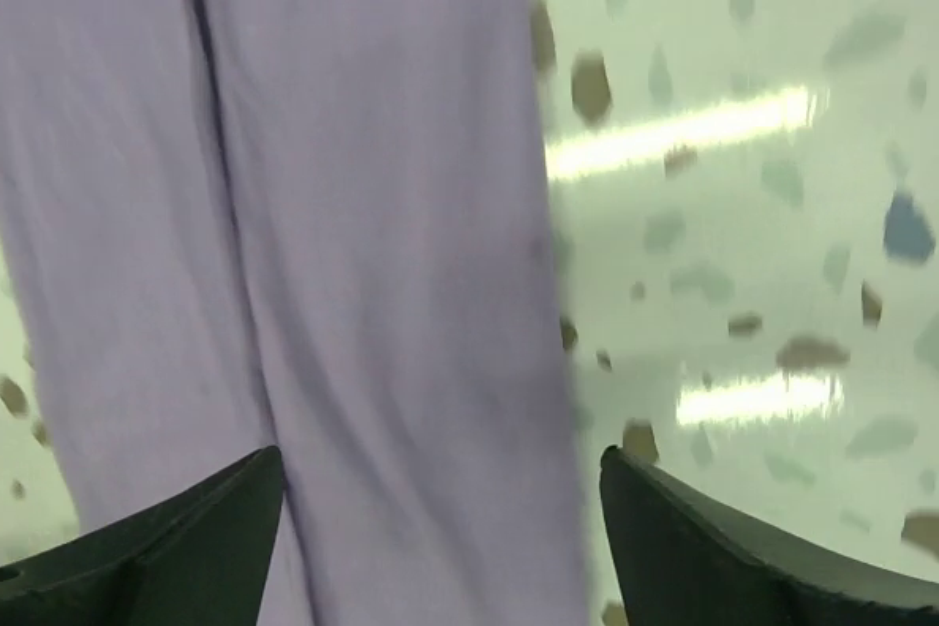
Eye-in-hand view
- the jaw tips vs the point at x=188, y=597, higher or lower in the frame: higher
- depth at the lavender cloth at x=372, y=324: 9.1 in
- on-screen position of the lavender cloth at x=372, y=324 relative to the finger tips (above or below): above
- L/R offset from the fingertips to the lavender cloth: left by 1.0 in
